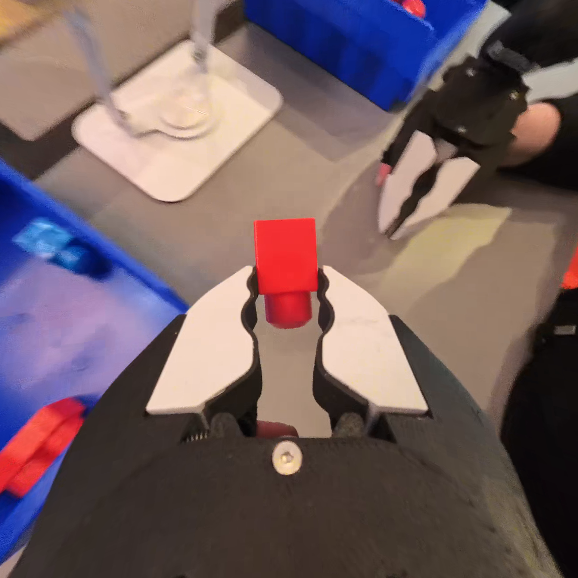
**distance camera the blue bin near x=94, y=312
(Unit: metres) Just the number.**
0.245

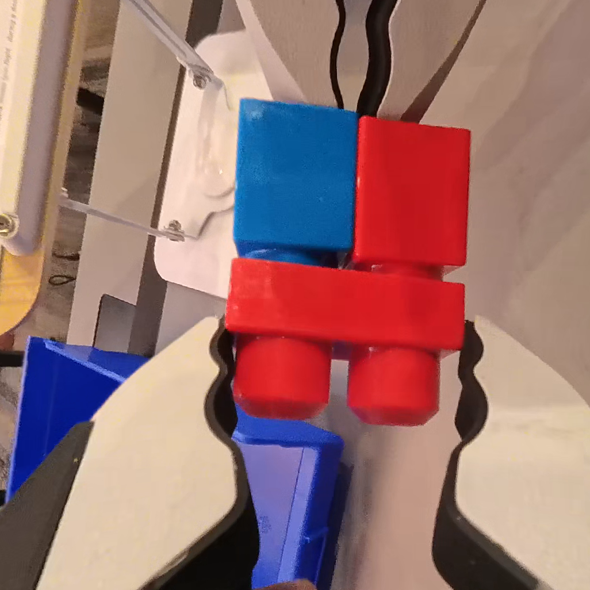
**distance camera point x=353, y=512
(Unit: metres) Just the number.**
0.308

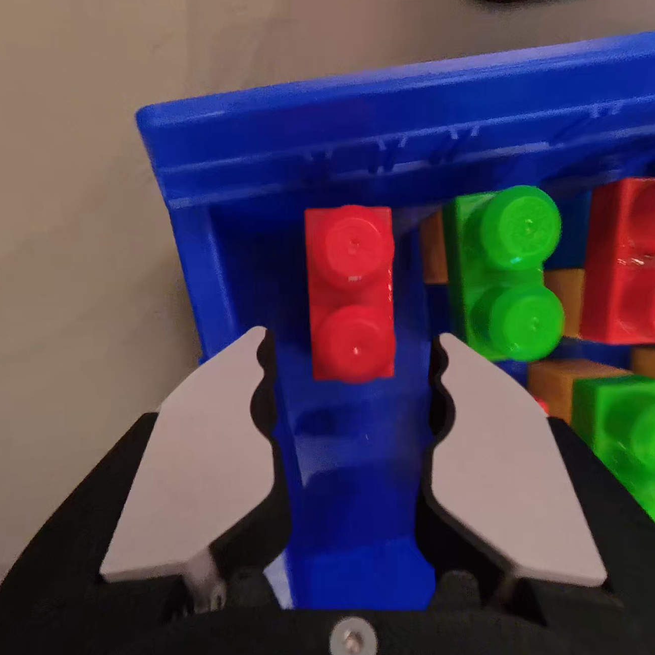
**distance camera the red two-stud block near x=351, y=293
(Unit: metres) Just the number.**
0.144

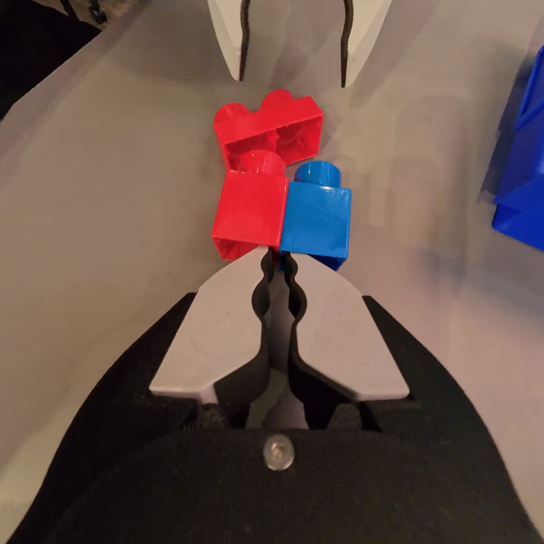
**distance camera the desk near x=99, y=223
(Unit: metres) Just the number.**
0.168

